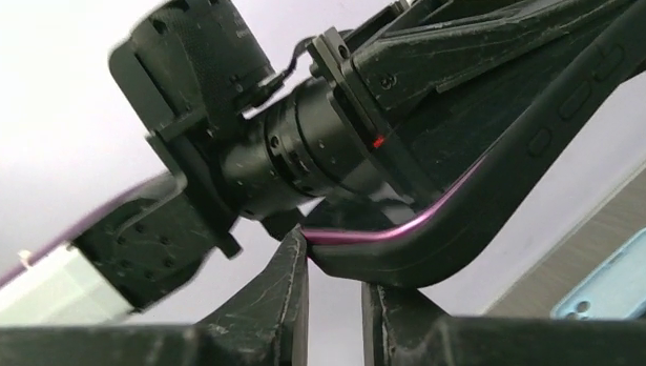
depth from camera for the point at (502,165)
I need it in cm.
9.1 centimeters
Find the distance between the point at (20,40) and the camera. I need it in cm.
56.6 centimeters
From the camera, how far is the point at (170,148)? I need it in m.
0.233 meters
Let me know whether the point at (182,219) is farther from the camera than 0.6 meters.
No
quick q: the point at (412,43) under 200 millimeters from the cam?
Yes
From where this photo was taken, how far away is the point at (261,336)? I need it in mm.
73 millimeters
